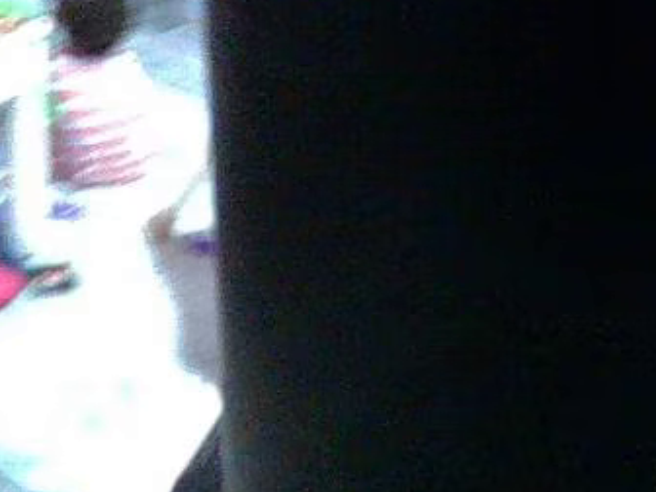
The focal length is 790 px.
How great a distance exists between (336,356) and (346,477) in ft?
0.036

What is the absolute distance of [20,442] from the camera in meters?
1.055

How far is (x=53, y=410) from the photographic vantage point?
1112 millimetres

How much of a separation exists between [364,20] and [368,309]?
2.0cm

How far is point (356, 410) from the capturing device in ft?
0.201

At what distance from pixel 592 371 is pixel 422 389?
0.012 meters

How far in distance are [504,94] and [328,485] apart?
34 mm

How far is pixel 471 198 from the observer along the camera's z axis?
0.051 meters

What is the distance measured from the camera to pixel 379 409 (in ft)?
0.199

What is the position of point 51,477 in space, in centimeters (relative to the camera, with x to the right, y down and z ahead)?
(-36.4, 30.5, 102.2)

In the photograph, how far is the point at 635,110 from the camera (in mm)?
49

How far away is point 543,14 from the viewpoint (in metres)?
0.049

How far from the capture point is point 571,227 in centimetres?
5.1

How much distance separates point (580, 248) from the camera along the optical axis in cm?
5.1

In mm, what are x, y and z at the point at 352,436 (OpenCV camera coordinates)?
(2, 15, 62)

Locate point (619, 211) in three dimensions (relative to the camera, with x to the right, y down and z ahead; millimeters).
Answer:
(18, -2, 50)
